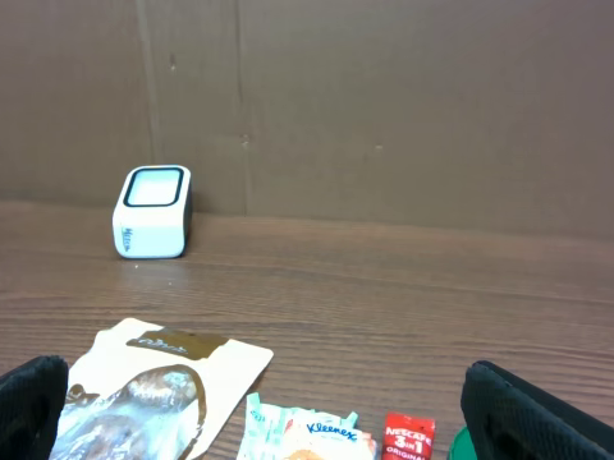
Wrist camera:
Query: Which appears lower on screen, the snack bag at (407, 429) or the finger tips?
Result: the snack bag at (407, 429)
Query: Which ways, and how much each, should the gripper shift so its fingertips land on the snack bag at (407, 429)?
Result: right by 9.6 cm, down by 17.3 cm and forward by 13.0 cm
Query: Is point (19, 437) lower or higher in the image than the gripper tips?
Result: lower
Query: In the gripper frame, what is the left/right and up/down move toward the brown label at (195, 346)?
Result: left by 6.5 cm and down by 18.1 cm
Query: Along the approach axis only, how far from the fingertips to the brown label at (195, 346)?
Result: about 22.3 cm
